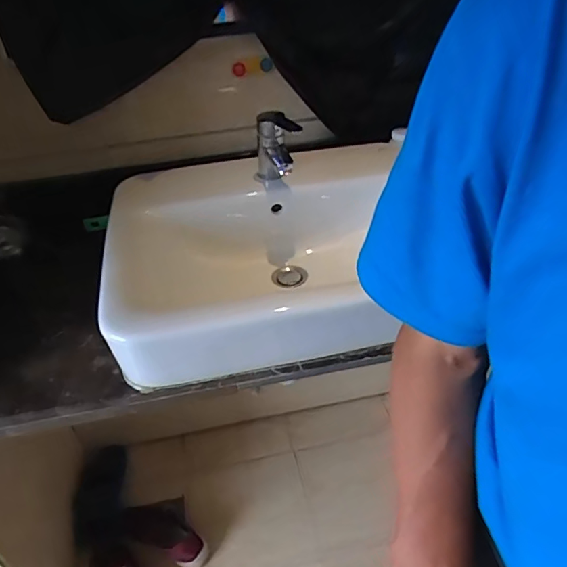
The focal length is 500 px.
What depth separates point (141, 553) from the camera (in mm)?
1114

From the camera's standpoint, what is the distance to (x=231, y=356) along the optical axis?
0.61m

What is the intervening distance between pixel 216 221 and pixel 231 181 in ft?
0.26

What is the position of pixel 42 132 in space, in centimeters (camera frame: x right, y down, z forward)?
(-39.6, -24.9, 81.6)

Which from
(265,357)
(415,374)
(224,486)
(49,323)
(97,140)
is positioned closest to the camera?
(415,374)

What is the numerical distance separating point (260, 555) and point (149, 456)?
40.1cm

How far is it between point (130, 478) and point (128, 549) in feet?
0.64

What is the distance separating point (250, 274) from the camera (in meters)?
0.85

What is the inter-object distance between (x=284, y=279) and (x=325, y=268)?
0.08 m

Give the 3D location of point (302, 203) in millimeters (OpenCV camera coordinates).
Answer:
(32, -135, 832)

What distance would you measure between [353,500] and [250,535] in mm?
267

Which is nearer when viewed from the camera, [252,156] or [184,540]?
[252,156]

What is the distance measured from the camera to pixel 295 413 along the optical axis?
1.46 m

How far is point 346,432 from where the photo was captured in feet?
4.56

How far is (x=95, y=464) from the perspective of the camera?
1302 millimetres

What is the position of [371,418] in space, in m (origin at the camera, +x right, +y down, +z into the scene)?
(0.249, 0.383, 1.406)

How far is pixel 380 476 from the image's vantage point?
50.08 inches

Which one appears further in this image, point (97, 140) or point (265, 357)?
point (97, 140)

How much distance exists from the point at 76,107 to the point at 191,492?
0.95m

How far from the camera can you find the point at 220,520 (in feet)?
3.99

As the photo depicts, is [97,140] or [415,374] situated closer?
[415,374]

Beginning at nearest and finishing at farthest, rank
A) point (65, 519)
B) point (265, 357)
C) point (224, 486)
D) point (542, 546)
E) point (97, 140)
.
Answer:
point (542, 546)
point (265, 357)
point (97, 140)
point (65, 519)
point (224, 486)

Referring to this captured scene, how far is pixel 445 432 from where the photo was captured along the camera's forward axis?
1.210 ft
